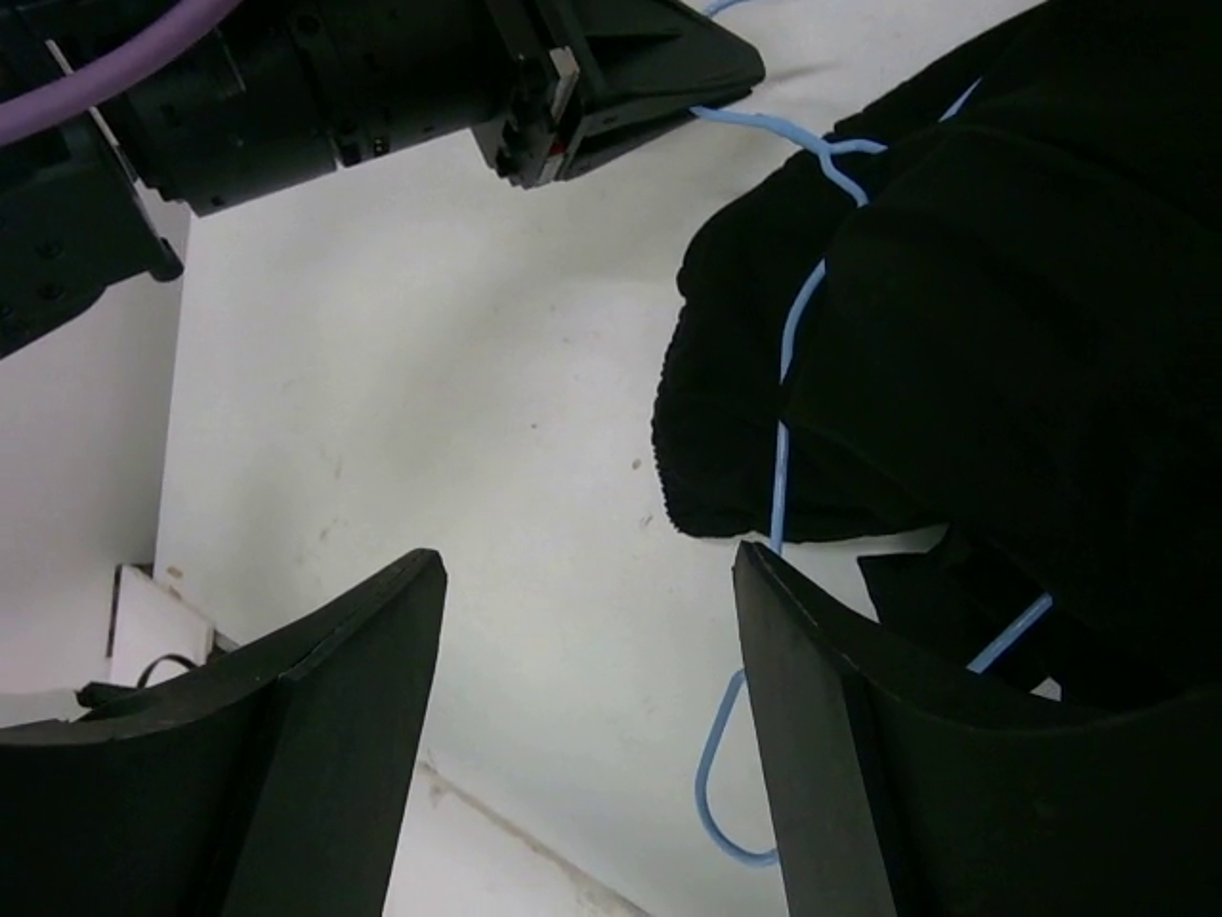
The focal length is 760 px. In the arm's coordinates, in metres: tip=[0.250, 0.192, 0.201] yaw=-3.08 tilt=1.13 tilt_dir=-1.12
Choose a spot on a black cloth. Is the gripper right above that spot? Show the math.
Black cloth: at (1007, 373)
Spot straight below the gripper: (875, 554)
Error right in the image ≈ 0.062 m
Error up in the image ≈ 0.043 m
Image right, in the arm's axes = (cos(yaw), sin(yaw)) = (cos(-3.08), sin(-3.08)) = (-0.998, -0.062)
Image up, in the arm's axes = (-sin(yaw), cos(yaw)) = (0.062, -0.998)
Move = error right * image right + error up * image up = 0.062 * (-0.998, -0.062) + 0.043 * (0.062, -0.998) = (-0.059, -0.047) m
New position = tip + move = (0.250, 0.192) + (-0.059, -0.047) = (0.191, 0.145) m
Length of the move = sqrt((-0.059)^2 + (-0.047)^2) = 0.075 m
Lined up (within 0.02 m)? 0.075 >= 0.02, so no
